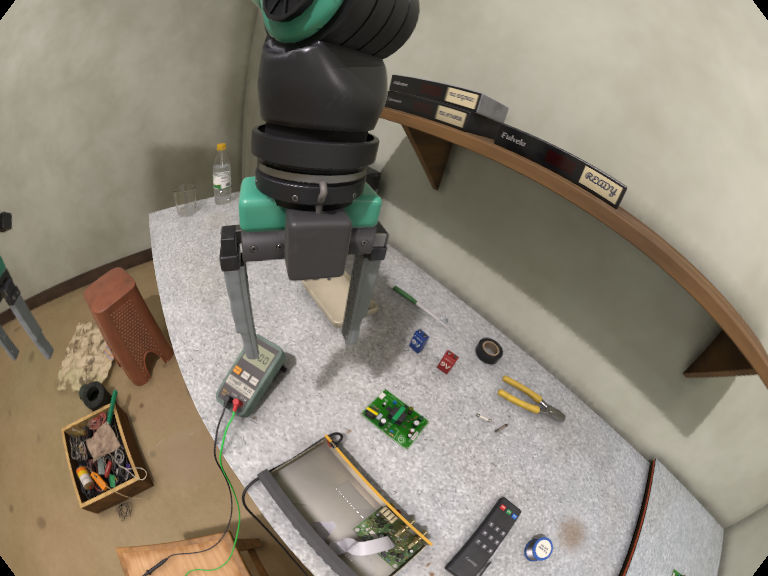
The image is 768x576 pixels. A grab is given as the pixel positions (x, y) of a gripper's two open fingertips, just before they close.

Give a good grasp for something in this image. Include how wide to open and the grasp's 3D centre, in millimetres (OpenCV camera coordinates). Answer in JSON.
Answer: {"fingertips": [[534, 566], [535, 533]], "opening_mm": 62, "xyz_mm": [239, 413, 260]}

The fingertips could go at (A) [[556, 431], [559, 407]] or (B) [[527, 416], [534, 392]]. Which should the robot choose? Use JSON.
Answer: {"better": "B", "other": "off_balance"}

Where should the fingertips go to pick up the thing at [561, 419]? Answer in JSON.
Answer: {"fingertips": [[529, 419], [536, 391]]}

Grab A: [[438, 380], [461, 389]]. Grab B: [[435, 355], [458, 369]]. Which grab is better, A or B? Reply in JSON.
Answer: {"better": "B", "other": "misses"}

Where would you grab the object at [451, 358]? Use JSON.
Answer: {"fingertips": [[434, 356], [456, 373]]}

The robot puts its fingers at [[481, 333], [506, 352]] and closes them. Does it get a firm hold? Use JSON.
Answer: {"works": false, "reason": "slips"}

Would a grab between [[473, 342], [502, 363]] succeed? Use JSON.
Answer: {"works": true}

